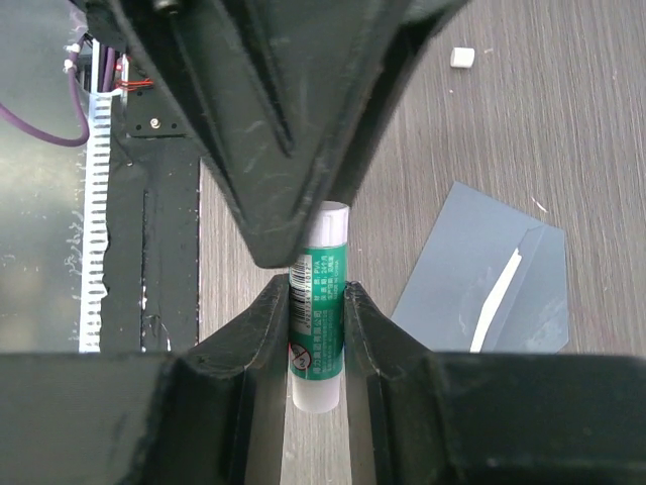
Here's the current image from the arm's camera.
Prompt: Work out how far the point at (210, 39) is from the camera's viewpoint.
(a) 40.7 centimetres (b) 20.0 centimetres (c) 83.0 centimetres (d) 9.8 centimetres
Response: d

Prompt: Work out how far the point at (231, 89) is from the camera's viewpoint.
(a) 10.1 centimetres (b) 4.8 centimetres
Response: a

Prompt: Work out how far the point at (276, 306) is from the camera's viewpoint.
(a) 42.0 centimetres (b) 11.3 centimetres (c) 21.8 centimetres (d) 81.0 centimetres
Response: b

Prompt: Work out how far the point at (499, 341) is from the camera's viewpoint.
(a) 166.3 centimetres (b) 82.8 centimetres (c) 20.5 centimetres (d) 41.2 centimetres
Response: d

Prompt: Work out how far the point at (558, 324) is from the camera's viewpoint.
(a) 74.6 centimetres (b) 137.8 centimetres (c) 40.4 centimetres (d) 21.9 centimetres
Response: c

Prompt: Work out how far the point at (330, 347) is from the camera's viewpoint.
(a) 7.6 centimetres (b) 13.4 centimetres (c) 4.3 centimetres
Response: b

